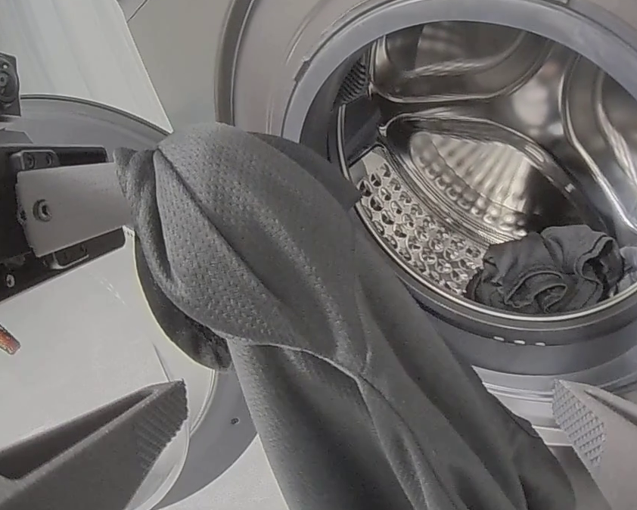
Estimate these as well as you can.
What depth does the camera see point (591, 368) at, in inches? Digits only.
10.0
What depth does the camera see point (57, 52) at, in inches? Digits only.
66.2
What depth does the camera see point (354, 33) at, in inches? Digits only.
8.3
What depth does the camera see point (248, 271) at, in inches? Digits only.
4.1
